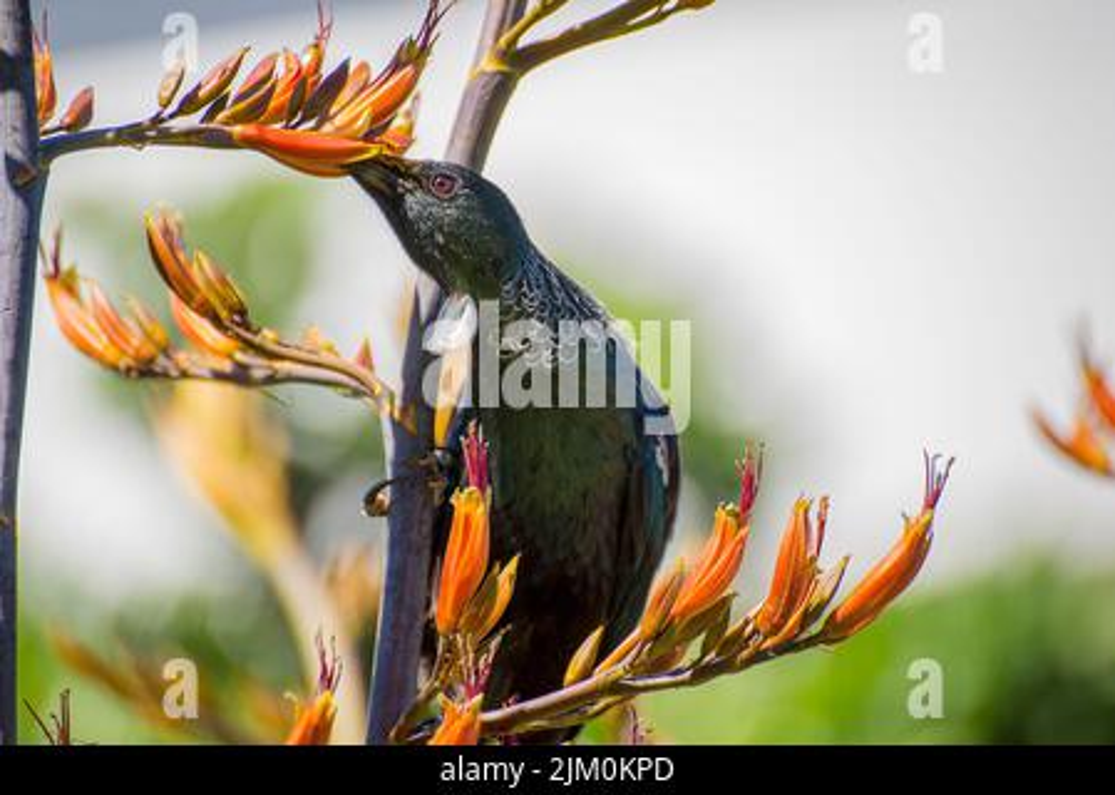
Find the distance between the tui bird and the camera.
0.820 meters
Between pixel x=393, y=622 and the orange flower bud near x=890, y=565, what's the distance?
0.132 meters
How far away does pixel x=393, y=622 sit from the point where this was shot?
0.651 meters
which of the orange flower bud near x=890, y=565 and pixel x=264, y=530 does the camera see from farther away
pixel x=264, y=530
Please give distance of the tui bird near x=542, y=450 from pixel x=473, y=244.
0.081 meters
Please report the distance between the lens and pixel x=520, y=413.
0.813 meters
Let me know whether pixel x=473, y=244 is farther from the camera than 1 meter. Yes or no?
no
